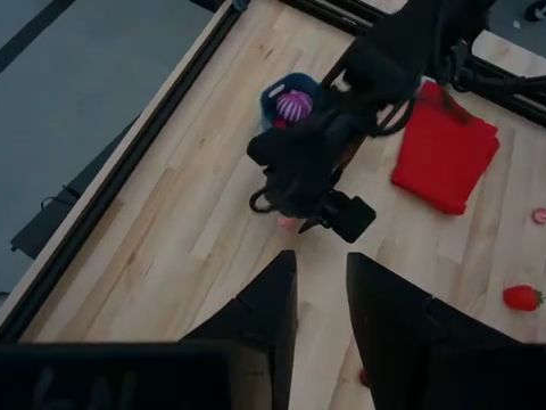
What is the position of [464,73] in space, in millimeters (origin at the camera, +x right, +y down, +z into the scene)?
(372, -255, 697)

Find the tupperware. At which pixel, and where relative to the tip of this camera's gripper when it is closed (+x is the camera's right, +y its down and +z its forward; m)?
(291, 103), offset (0.016, -0.183, 0.481)

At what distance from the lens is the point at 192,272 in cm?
51.0

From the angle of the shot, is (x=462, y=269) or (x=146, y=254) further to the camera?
(x=462, y=269)

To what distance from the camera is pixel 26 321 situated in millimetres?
452

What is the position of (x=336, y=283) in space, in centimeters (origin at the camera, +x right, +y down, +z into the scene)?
(9.3, 11.4, 53.4)

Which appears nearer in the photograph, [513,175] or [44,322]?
[44,322]

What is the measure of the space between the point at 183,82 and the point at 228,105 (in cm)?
8.0

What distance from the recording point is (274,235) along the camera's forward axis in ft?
1.794

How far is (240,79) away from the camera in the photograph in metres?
0.643

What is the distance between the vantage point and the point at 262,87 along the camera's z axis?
2.112ft

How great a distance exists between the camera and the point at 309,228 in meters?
0.517

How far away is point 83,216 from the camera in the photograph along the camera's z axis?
500 mm

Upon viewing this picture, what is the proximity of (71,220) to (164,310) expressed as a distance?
0.173 metres

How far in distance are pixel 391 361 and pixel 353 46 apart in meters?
0.339

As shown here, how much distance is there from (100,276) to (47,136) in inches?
47.88

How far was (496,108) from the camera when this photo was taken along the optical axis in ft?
2.321
